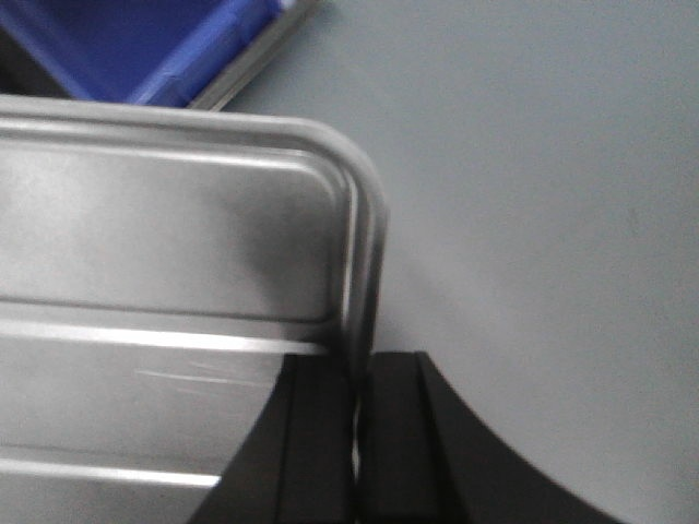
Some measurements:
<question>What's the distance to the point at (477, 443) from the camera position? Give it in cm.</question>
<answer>7.9 centimeters.</answer>
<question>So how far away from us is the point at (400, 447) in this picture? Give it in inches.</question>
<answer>3.4 inches.</answer>
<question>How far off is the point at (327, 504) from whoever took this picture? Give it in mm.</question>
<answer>70 millimeters.</answer>
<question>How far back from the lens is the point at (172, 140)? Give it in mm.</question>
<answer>109 millimeters.</answer>
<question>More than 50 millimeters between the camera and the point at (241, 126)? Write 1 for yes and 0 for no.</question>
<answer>1</answer>
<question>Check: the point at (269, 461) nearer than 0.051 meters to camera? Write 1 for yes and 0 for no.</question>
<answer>0</answer>
